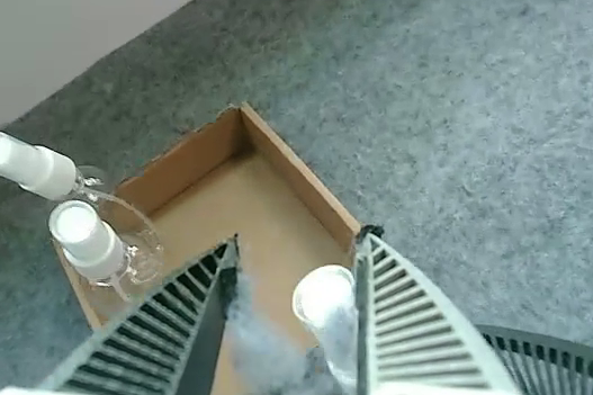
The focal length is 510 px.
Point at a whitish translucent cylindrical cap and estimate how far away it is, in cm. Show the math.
Location: (41, 170)
Endpoints: (19, 184), (35, 145)
Span in the image = sqrt((35 - 19)^2 + (184 - 145)^2) = 42 px
True span ≈ 1.9 cm
Depth = focal length * true span / span in the image = 510 * 1.9 / 42 = 23.1 cm
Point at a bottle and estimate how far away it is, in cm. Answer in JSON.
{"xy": [115, 261], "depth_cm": 22.2}
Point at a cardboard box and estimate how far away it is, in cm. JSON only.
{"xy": [231, 179], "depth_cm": 36.2}
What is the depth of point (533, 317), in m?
0.28
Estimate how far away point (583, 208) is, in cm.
30.0
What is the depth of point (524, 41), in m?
0.37
